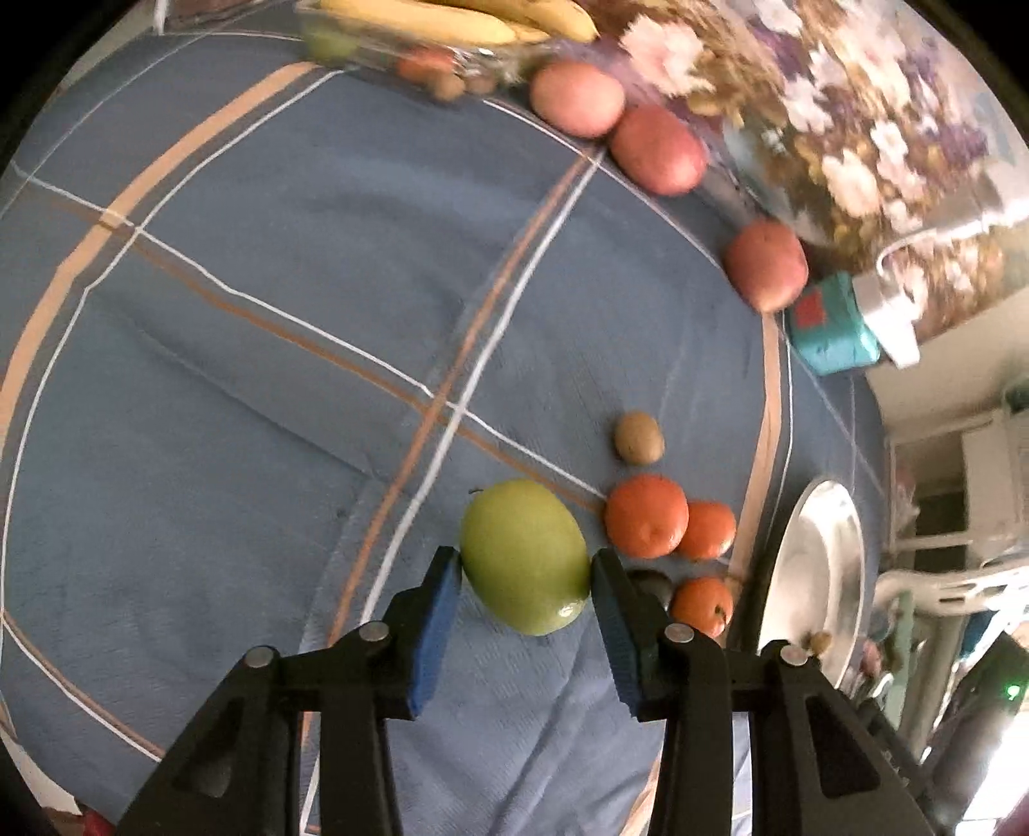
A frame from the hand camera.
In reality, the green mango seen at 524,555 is 4 cm wide.
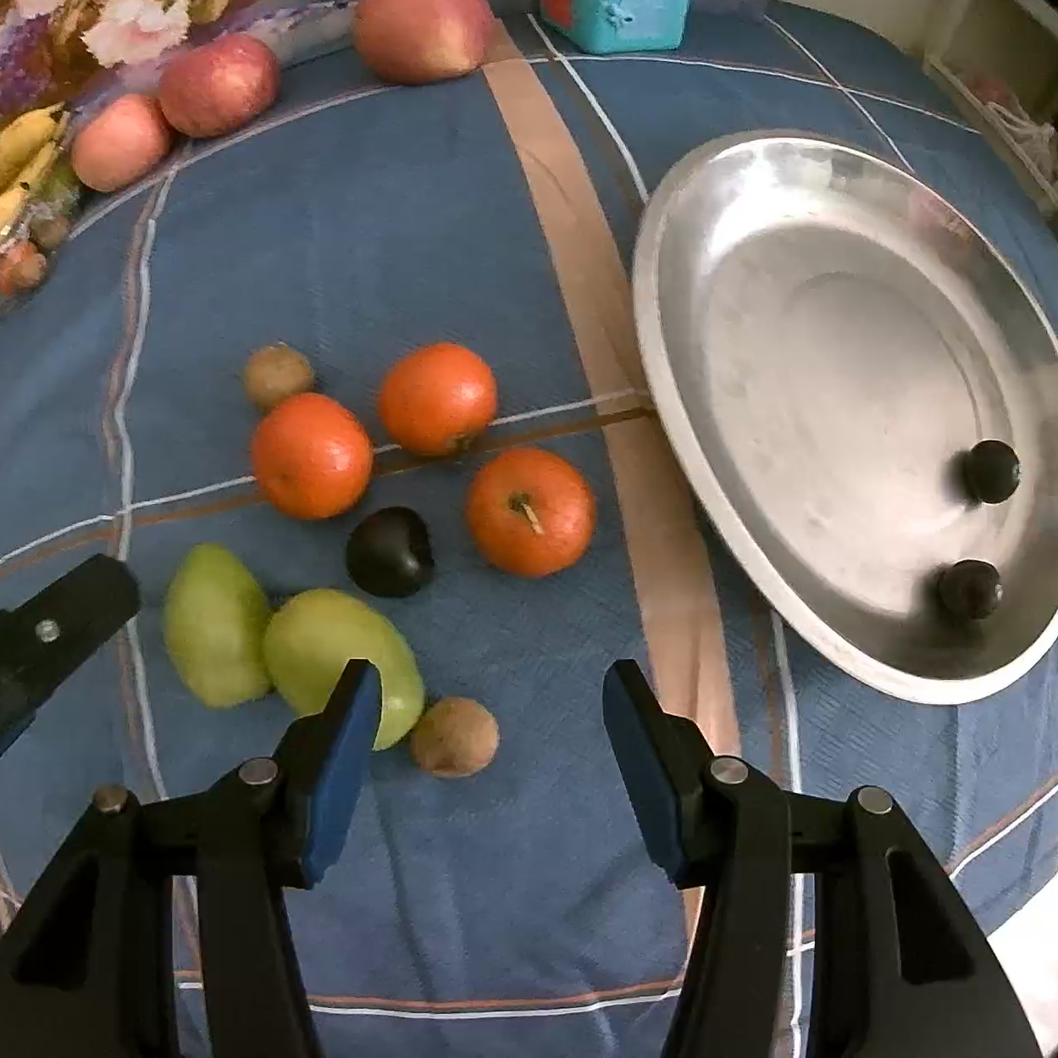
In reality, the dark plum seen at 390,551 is 3 cm wide.
